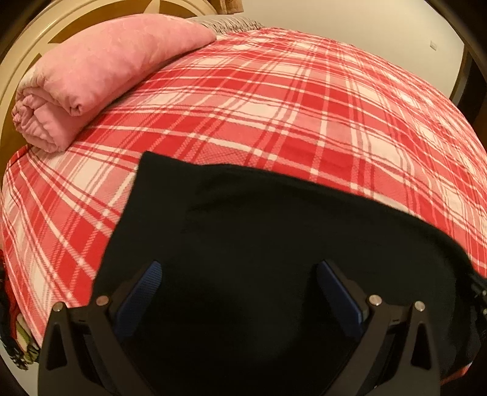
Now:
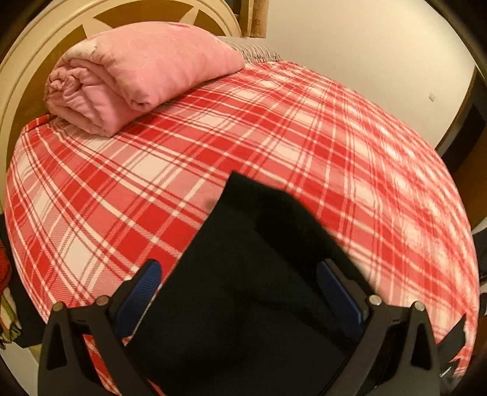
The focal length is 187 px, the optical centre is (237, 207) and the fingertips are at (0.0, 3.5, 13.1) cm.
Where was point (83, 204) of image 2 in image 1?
[39, 229]
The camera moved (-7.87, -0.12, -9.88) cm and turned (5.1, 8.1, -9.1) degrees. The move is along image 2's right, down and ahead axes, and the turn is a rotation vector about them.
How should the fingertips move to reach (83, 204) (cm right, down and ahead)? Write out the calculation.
In image 1: (39, 229)
Lens distortion: too large to triangulate
Estimated depth ≈ 20.5 cm
Right of the camera ≈ -22.8 cm
Down from the camera ≈ -0.4 cm
Offset = (right, down, depth) - fingertips = (-22.8, -0.4, 20.5) - (0.0, 3.5, 13.1) = (-22.8, -3.9, 7.4) cm
If I closed now, would that point be between the fingertips? no
